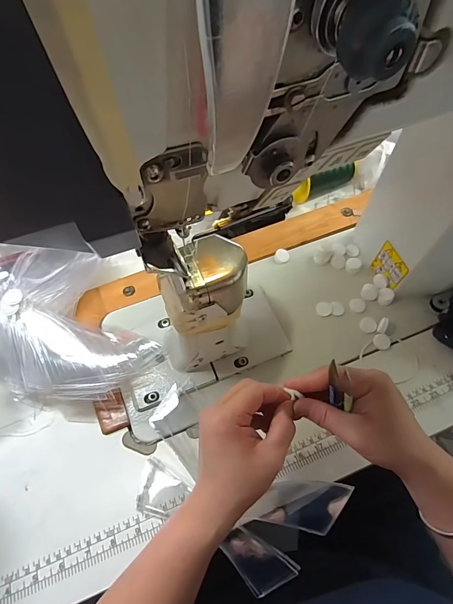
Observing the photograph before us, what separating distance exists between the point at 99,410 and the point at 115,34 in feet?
1.261

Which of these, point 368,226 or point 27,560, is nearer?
point 27,560

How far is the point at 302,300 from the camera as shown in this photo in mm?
479

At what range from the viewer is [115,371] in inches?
15.42

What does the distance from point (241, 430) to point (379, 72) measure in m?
0.235

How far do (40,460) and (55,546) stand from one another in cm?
9.1

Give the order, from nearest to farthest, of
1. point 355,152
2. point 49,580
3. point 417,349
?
point 355,152 → point 49,580 → point 417,349

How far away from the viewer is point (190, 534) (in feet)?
0.863

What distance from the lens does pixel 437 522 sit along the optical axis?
11.42 inches

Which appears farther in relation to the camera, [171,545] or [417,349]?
[417,349]

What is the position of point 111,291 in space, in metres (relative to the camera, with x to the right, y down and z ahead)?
(-0.155, -0.011, 0.491)

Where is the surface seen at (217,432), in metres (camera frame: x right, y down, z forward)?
(-0.007, 0.104, 0.275)

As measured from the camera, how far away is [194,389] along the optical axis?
410mm

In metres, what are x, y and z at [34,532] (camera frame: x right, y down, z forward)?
(-0.195, 0.236, 0.349)

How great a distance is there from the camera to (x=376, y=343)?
1.459ft

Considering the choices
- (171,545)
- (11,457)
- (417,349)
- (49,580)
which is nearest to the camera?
(171,545)

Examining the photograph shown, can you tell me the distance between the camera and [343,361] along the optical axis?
1.439 feet

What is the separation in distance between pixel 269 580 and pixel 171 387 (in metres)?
0.220

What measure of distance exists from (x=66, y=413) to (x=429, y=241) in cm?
45.4

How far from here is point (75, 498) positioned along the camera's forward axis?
0.366m

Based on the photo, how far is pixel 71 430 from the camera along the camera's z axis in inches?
16.05

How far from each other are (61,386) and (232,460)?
8.78 inches

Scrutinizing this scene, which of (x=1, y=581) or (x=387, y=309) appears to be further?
(x=387, y=309)
